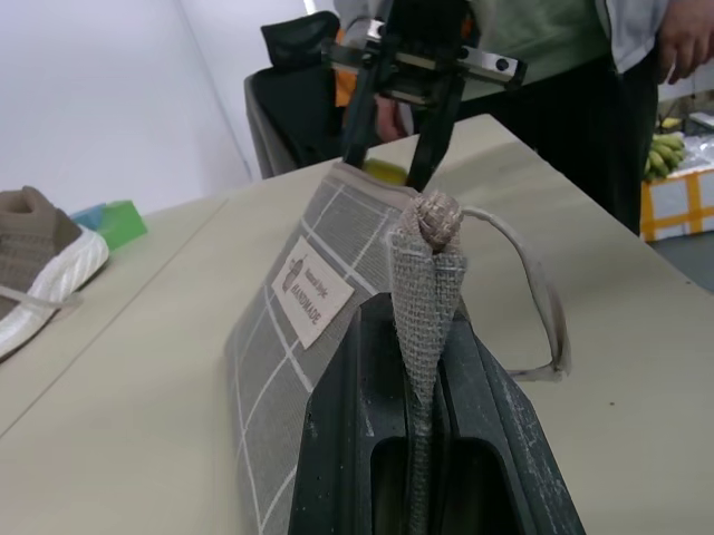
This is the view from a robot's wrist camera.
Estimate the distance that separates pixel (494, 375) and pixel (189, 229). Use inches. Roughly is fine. I'd say 22 in.
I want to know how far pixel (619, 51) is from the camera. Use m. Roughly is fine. 0.72 m, roughly.
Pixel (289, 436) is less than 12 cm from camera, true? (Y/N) N
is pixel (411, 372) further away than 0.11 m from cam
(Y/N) N
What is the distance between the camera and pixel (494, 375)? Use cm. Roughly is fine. Its depth is about 7 cm.
